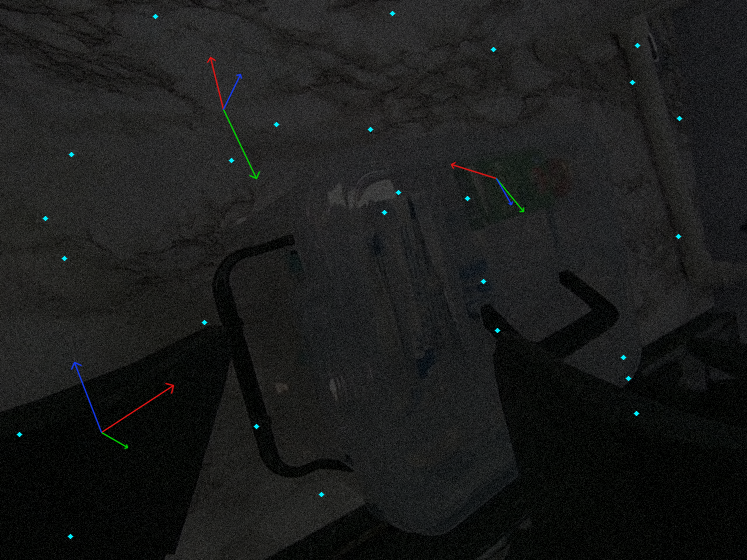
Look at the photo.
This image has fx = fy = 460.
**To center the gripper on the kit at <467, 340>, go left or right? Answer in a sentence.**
The kit at <467, 340> is positioned to the gripper's right.

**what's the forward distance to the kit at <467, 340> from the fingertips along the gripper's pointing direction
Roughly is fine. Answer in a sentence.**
Along the tool axis, the kit at <467, 340> sits beyond the tool tip by 3 centimetres.

